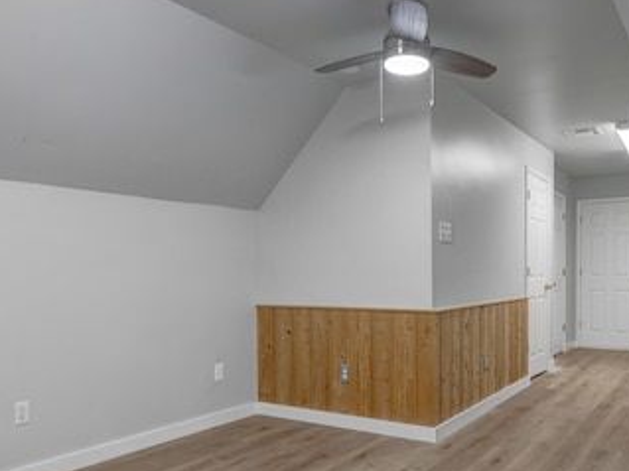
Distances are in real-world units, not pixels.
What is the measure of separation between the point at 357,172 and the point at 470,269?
1.11 meters

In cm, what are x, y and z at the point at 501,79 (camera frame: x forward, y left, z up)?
(368, -127, 104)

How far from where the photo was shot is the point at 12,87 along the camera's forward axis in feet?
9.33

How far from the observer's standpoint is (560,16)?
2701 millimetres

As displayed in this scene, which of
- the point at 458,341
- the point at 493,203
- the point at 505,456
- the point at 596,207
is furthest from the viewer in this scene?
the point at 596,207

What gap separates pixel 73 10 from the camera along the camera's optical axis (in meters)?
2.69

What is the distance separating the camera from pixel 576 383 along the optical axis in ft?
16.5

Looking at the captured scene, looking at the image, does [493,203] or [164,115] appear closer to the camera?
[164,115]

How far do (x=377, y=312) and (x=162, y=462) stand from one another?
5.27 ft

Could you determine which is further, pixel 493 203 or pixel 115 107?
pixel 493 203

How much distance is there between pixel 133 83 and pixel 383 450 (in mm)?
2527

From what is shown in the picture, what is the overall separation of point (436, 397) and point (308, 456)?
2.95 feet

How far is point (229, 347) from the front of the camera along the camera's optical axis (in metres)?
4.29

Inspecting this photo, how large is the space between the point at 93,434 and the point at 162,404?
47 centimetres

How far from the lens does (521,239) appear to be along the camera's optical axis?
501 centimetres

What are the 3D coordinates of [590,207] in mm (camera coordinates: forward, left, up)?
(7353, -3874, 390)

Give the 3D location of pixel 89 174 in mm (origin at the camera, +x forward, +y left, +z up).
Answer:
(3448, 1237, 332)

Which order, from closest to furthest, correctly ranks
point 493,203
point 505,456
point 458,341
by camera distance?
1. point 505,456
2. point 458,341
3. point 493,203

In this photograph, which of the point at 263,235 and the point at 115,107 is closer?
the point at 115,107

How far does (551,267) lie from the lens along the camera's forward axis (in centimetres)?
589

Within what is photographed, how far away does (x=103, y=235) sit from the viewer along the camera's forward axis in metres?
3.60

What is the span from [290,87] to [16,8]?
1.63 metres

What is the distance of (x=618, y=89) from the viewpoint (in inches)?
145
